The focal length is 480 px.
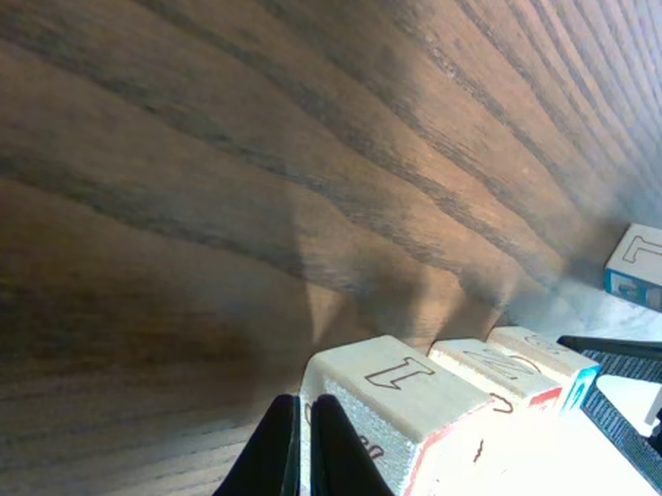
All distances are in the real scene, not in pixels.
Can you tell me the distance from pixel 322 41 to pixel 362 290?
5.4 centimetres

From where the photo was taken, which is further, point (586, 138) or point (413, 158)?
point (586, 138)

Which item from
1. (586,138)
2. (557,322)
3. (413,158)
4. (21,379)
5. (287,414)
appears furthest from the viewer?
(557,322)

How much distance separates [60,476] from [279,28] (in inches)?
2.98

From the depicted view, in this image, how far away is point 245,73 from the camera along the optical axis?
2.70 inches

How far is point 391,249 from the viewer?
111mm

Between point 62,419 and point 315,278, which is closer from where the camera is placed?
point 62,419

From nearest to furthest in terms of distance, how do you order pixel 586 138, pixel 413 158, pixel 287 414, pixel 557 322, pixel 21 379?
pixel 21 379 → pixel 287 414 → pixel 413 158 → pixel 586 138 → pixel 557 322

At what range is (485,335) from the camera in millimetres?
173

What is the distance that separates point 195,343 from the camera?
80 mm

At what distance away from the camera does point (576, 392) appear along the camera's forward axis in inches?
6.53

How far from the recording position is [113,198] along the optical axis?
6.1 cm

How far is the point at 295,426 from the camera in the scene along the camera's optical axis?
0.081m

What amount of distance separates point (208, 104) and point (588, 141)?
0.508 ft

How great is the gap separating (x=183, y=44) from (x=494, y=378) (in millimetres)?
113

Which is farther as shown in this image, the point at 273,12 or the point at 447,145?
the point at 447,145

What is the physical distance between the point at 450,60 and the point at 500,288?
0.297ft

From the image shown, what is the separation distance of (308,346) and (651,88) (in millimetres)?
192

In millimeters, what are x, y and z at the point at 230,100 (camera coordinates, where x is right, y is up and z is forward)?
(-15, 21, 68)

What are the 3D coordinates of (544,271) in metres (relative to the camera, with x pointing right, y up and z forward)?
(0.084, -0.009, 0.192)

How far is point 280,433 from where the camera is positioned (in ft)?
0.242

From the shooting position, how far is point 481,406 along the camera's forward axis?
0.101 metres

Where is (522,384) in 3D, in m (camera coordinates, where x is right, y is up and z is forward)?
(0.052, -0.037, 0.133)
